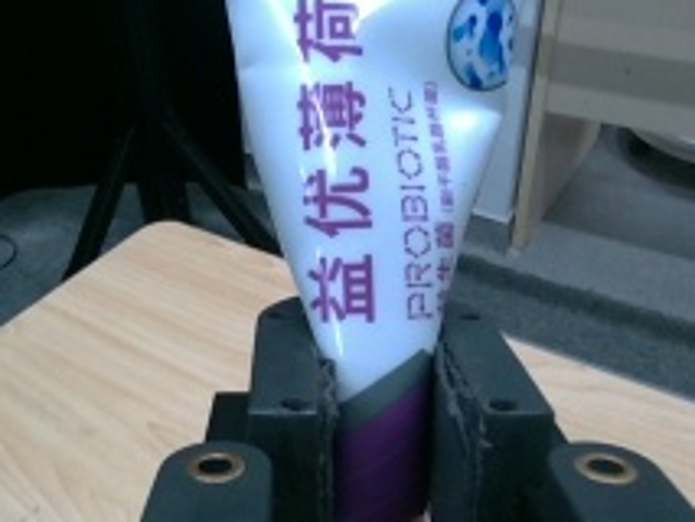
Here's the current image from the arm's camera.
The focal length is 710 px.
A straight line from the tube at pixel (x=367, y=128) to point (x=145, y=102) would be 1.42 m long.
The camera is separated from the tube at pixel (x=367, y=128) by 0.09 m.
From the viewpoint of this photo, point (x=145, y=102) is 1.41 m away.
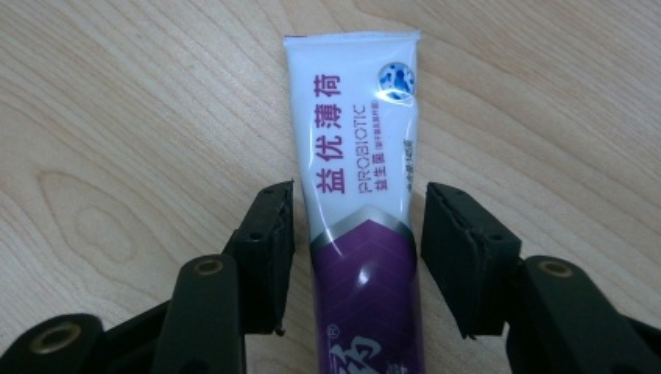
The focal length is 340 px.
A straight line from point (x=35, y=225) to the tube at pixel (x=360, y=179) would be 0.11 m long.
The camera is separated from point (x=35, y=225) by 0.11 m.
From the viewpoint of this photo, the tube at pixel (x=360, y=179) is 0.10 m away.
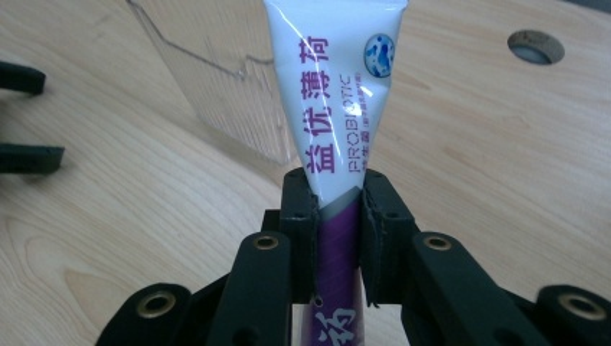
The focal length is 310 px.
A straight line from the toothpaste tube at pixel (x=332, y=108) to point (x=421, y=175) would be 0.17 m long.
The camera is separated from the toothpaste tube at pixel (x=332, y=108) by 0.08 m.
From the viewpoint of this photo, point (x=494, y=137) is 0.25 m away.
